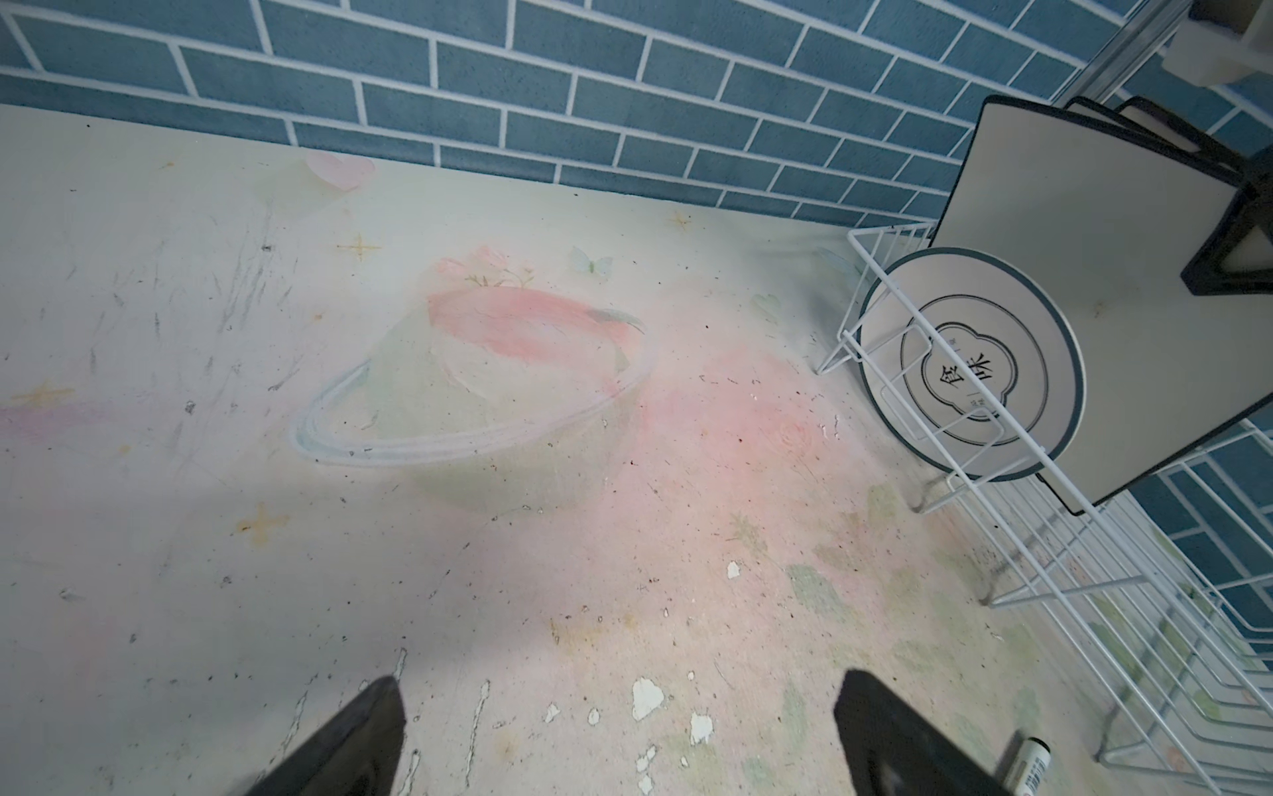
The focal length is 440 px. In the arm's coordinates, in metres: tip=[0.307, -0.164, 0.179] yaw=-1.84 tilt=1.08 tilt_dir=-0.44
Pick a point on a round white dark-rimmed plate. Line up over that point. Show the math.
Round white dark-rimmed plate: pixel (988, 308)
Where the gripper would land: (513, 732)
Offset right in the picture ≈ 0.290 m
Offset up in the picture ≈ 0.235 m
Picture right, in the arm's axes = (cos(yaw), sin(yaw)) = (cos(-1.84), sin(-1.84)) = (-0.266, -0.964)
Picture up, in the arm's axes = (-sin(yaw), cos(yaw)) = (0.964, -0.266)
Move = offset right · picture right + offset up · picture up = 0.290 · (-0.266, -0.964) + 0.235 · (0.964, -0.266) = (0.149, -0.342) m
New position = tip + move = (0.307, -0.164) + (0.149, -0.342) = (0.456, -0.506) m
Distance to move = √(0.149² + (-0.342)²) = 0.373 m
Already lined up (within 0.02 m)? 0.373 ≥ 0.02, so no
